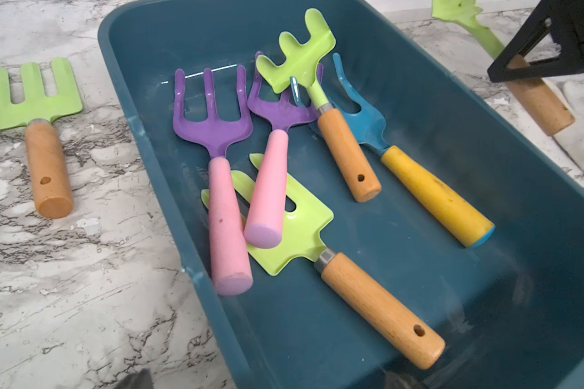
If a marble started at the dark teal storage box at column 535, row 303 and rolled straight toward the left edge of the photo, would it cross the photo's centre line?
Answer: Yes
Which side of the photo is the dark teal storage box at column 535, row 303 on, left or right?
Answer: Right
